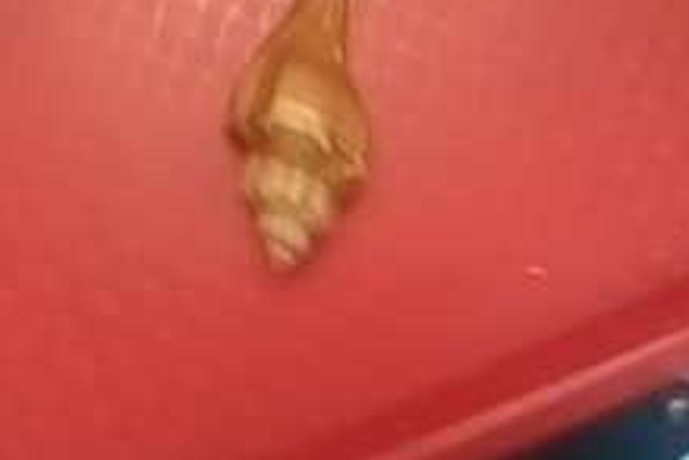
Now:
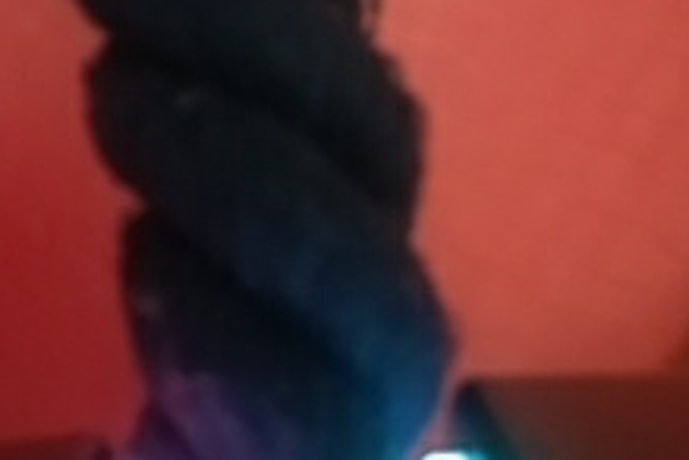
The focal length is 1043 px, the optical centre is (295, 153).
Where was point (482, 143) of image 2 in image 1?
out of view
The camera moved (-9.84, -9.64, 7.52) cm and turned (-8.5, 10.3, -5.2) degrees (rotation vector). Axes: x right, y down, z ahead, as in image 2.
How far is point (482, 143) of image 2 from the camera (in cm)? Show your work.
Same point in image 1: out of view, so can't triangulate
Depth: about 15.2 cm
